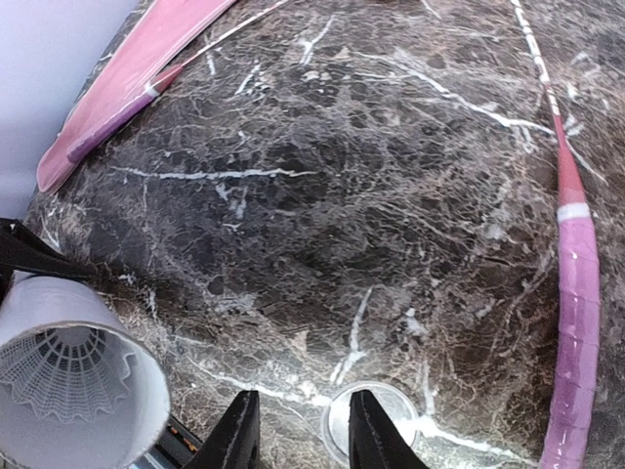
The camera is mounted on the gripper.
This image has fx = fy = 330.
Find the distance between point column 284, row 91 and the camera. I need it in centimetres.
~29 cm
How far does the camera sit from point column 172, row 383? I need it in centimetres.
~26 cm
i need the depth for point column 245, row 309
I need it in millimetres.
~250 mm
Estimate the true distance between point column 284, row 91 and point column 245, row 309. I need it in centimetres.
~19 cm
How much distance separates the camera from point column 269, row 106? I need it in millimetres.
~287 mm
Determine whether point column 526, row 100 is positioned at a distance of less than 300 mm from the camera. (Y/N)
Y
